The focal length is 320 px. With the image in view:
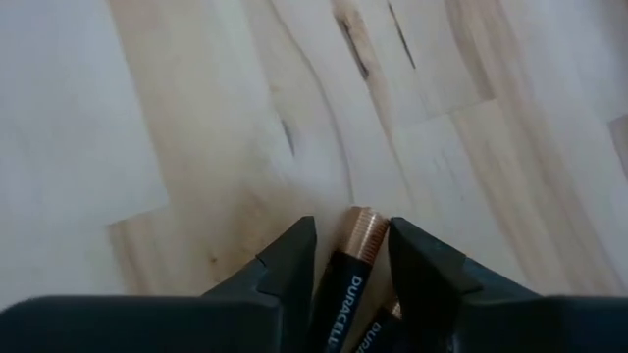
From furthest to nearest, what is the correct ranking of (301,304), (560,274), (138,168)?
(560,274) > (138,168) > (301,304)

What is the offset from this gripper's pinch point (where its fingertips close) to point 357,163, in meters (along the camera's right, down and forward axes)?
(0.004, -0.024, 0.006)

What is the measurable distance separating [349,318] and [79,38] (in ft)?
0.42

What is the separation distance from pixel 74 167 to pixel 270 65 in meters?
0.07

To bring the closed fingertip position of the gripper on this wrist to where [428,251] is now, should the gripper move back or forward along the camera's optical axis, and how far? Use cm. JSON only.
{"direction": "back", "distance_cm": 3.2}

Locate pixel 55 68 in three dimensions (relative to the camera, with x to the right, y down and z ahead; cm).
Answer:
(-8.6, -3.6, 10.2)

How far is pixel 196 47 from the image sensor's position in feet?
0.36

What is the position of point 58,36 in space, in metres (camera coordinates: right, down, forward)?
(-0.086, -0.047, 0.104)

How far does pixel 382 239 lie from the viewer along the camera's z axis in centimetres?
10.6

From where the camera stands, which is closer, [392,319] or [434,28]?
[392,319]

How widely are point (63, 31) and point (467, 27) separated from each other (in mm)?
149

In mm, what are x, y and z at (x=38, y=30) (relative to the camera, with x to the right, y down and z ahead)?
(-92, -48, 103)

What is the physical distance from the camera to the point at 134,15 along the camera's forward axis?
10.8 cm

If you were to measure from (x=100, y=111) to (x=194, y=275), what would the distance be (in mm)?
62

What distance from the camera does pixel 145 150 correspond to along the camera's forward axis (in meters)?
0.10

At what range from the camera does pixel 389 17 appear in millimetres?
124

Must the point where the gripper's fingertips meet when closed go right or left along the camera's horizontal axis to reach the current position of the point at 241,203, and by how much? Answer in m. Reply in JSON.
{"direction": "left", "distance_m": 0.037}

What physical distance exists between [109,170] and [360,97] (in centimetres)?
8.9

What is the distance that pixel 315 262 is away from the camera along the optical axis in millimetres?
109

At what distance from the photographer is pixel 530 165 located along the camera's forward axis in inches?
4.99

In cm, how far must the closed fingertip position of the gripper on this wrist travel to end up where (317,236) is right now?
1.1

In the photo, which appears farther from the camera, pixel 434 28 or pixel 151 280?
pixel 434 28

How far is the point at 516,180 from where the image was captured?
0.410ft

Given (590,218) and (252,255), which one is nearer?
(252,255)

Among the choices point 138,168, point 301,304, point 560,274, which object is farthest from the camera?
point 560,274

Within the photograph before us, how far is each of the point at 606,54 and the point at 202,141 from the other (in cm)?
17.5

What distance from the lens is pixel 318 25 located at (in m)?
0.12
